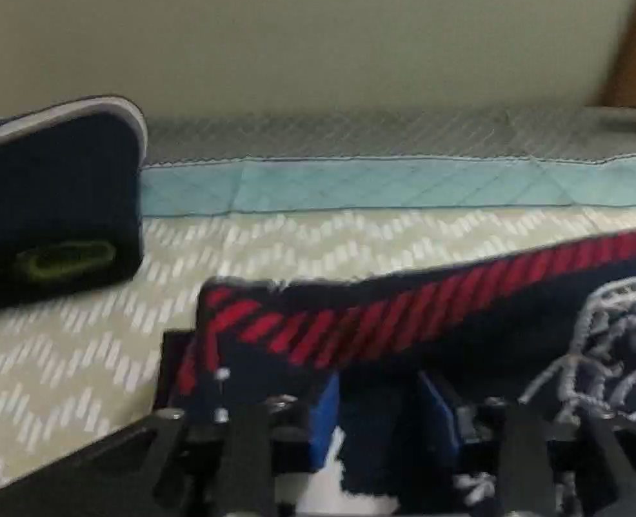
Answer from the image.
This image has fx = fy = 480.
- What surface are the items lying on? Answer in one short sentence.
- They are on a beige cover with a white zigzag pattern, which looks like a bedspread.
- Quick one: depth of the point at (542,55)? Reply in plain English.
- Depth: 38.5cm.
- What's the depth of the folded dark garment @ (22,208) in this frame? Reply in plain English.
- It's roughly 22.6cm from the lens.
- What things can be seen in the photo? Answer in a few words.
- Gripper, dark fabric items, patterned cover, plain wall
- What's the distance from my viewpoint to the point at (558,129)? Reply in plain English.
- 38.6cm from the camera.
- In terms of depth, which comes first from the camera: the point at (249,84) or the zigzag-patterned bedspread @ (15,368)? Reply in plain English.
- the zigzag-patterned bedspread @ (15,368)
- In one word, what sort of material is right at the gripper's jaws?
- Fabric
